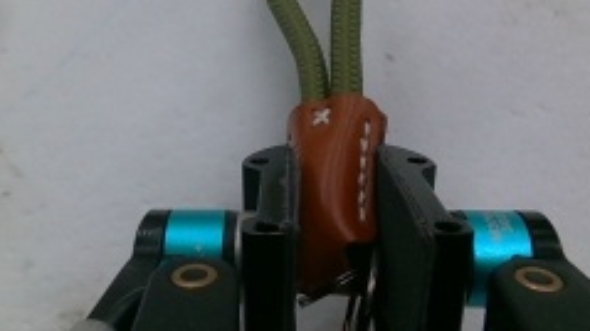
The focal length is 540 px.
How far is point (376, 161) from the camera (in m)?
0.094
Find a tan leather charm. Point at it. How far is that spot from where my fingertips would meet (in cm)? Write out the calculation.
Where the fingertips would meet: at (330, 195), depth ≈ 11.2 cm
Tan leather charm: at (336, 124), depth ≈ 9.5 cm
Forward = object depth − fingertip depth = 9.5 − 11.2 = -1.7 cm
Right of the fingertips ≈ 0.0 cm
Down from the fingertips ≈ -1.4 cm
Distance = √(forward² + right² + down²) = √((-1.7)² + 0.0² + (-1.4)²) = 2.2 cm
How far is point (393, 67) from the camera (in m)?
0.142
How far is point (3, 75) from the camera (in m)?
0.153
